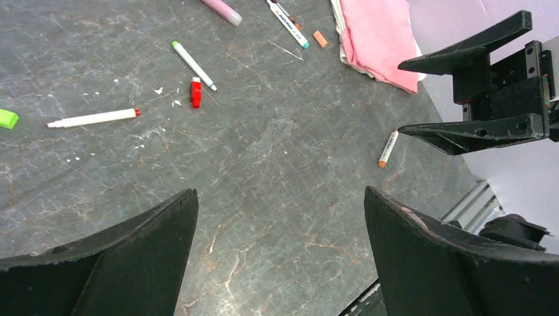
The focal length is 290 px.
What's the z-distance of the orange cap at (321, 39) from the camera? 52.9 cm
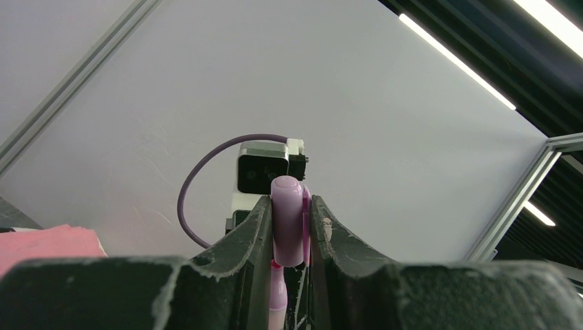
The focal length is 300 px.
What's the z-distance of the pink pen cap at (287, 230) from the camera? 13.9 cm
